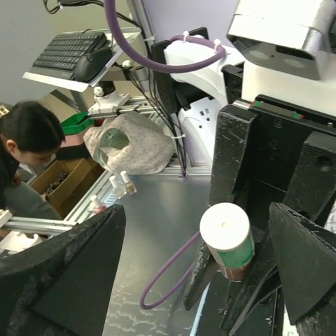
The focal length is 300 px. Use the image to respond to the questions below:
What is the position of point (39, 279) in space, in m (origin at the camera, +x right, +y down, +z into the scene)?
(-0.030, 0.026, 0.073)

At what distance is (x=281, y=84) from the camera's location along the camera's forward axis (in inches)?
6.34

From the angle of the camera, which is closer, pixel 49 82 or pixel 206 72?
pixel 206 72

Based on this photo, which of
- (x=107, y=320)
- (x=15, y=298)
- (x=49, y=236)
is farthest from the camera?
(x=49, y=236)

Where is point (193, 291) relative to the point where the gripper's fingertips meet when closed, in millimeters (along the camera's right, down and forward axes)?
(2, 55, 35)

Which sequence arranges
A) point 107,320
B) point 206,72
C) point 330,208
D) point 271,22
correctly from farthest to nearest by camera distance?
1. point 107,320
2. point 206,72
3. point 330,208
4. point 271,22

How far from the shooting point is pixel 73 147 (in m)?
2.388

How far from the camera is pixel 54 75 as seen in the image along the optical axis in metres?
0.791

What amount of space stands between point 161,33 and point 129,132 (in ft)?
0.933

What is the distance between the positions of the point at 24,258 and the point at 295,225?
0.087m

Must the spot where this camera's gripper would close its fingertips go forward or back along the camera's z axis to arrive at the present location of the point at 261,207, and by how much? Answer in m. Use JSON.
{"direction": "forward", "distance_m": 0.050}

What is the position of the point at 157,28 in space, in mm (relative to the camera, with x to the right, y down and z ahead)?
(-21, -317, 693)

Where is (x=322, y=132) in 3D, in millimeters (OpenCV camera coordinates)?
(77, -18, 144)

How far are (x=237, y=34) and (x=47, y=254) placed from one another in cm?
11.3

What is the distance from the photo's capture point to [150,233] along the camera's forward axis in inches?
28.39

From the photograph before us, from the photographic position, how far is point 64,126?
7.971 feet

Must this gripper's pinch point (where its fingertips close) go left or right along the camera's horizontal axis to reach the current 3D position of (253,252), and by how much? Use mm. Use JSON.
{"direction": "right", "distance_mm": 30}

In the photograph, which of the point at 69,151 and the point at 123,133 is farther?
the point at 69,151

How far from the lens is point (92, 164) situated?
7.814 feet

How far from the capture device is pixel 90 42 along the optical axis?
0.755 m

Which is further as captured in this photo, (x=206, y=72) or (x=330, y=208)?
(x=206, y=72)

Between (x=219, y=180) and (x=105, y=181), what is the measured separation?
31.54 inches

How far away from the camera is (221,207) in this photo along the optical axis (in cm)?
14.3

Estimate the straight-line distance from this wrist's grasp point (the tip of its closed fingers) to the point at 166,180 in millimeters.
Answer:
729

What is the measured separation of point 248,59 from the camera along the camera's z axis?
158mm

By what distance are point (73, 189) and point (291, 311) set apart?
225.1 cm

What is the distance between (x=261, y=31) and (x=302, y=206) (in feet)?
0.288
